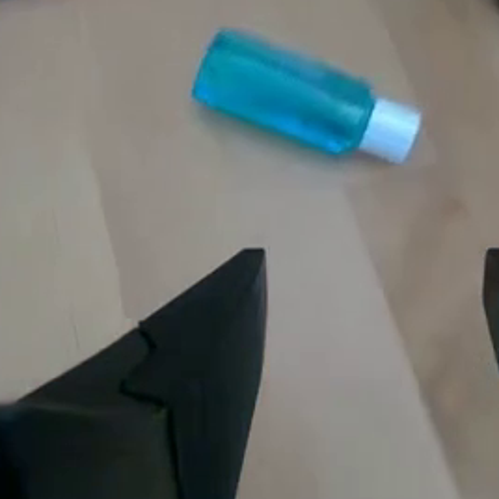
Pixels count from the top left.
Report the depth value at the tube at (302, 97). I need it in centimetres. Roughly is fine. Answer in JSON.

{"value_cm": 24}

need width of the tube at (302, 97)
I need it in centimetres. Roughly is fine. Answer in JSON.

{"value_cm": 3}

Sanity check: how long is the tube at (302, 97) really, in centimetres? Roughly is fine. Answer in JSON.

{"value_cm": 9}

